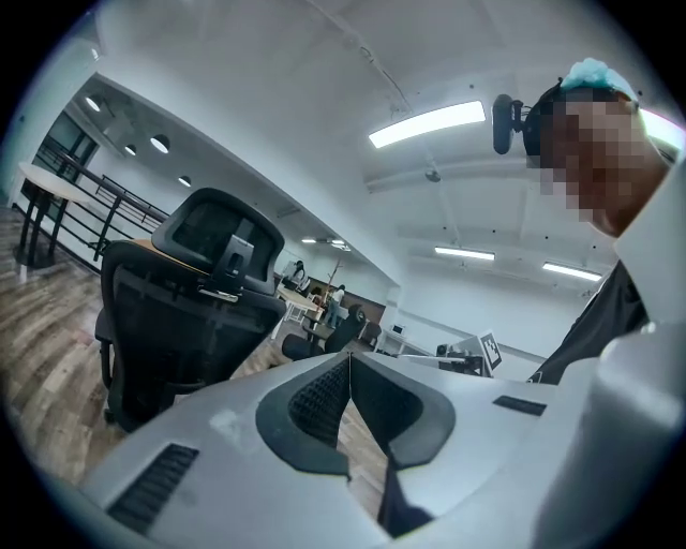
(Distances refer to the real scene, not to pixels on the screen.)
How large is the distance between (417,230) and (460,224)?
3.553ft

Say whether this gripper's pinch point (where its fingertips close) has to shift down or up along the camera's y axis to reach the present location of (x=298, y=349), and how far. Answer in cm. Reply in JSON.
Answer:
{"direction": "down", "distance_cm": 68.8}

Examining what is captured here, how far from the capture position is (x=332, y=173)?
2.712 meters

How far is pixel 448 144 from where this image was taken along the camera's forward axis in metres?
1.668

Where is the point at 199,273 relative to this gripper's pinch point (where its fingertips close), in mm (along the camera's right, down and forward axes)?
(-309, -52, 160)

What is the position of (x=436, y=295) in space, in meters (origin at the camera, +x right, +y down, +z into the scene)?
(2.433, 0.585, 3.944)

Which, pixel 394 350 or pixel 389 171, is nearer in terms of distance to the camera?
pixel 389 171

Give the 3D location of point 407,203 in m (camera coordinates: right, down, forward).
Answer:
(1.313, -1.476, 3.111)

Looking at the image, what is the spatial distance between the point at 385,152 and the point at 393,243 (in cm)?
238.3

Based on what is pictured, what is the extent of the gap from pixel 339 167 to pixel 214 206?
121.74 inches

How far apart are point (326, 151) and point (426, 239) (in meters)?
2.930

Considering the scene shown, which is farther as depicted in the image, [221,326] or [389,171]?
[389,171]

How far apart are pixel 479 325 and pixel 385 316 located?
8.410 ft

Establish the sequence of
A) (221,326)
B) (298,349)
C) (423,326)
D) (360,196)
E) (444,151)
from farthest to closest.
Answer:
1. (423,326)
2. (360,196)
3. (444,151)
4. (298,349)
5. (221,326)

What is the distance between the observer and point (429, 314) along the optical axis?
12.777ft

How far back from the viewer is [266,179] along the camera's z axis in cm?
200.3

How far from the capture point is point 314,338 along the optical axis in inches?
53.03

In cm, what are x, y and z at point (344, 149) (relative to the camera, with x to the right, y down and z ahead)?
(-1.1, -230.4, 257.3)

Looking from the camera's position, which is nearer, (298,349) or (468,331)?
(298,349)

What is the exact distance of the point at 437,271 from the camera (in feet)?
13.556

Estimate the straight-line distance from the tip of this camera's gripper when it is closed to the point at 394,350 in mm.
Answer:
4678

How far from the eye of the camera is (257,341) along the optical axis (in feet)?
1.623

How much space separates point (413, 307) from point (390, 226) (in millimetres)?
2288

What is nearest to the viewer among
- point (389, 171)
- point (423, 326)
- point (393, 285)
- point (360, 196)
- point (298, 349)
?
point (298, 349)

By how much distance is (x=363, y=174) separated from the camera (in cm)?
299.9

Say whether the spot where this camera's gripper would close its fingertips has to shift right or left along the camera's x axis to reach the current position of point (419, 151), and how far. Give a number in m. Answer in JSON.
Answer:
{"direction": "right", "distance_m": 1.142}

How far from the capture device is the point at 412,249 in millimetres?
4490
